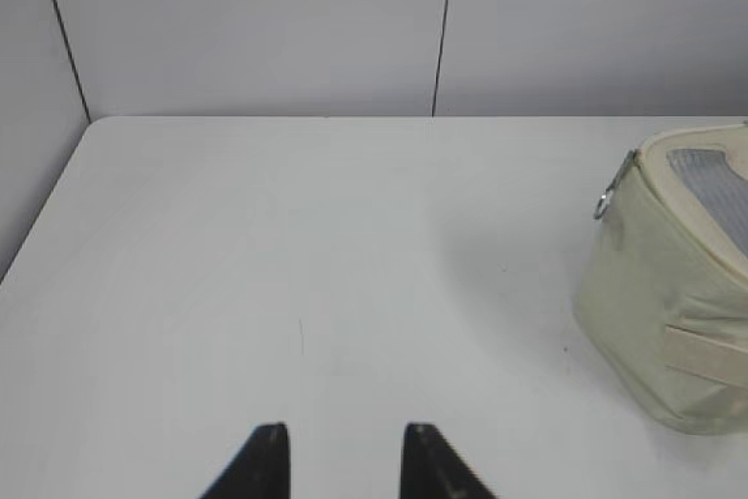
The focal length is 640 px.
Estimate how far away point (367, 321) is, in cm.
47.6
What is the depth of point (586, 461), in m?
0.397
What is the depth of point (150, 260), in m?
0.520
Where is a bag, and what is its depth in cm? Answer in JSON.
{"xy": [670, 314], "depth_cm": 35.8}
